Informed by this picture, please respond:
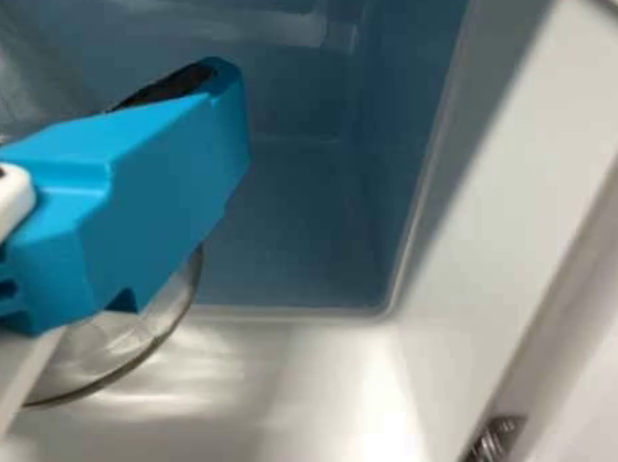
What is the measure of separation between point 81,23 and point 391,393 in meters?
0.223

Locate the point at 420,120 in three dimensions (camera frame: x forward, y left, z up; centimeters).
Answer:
(20.9, -4.0, 4.0)

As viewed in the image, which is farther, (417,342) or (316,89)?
(316,89)

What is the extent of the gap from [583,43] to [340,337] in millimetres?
151

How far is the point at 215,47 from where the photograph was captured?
0.982 ft

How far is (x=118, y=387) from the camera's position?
0.689 ft

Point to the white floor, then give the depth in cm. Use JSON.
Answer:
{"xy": [315, 412], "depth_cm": 21.1}

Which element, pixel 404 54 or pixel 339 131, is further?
pixel 339 131

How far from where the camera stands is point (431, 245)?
0.199m

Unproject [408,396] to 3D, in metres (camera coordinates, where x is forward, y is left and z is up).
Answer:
(0.214, -0.036, -0.060)

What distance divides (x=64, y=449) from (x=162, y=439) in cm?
2.9

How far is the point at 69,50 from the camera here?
0.295 meters

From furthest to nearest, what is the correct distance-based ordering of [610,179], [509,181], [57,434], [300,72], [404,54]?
[300,72] > [404,54] > [57,434] > [509,181] > [610,179]

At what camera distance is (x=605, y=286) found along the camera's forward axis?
125 millimetres

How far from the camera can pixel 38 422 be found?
0.652 ft

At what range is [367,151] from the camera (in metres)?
0.284

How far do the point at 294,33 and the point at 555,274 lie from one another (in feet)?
0.697

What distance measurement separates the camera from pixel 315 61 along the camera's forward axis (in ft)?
1.007
